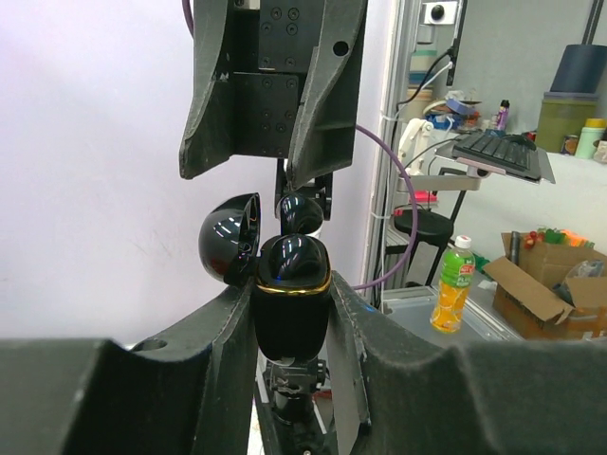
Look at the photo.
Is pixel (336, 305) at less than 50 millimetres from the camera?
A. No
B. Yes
A.
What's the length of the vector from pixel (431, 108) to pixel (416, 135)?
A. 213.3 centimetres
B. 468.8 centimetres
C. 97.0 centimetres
A.
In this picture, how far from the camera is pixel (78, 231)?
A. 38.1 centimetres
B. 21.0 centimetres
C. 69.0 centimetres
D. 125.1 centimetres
C.
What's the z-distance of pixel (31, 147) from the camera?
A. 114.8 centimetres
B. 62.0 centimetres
B.
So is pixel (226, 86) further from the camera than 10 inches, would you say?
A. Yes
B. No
B.
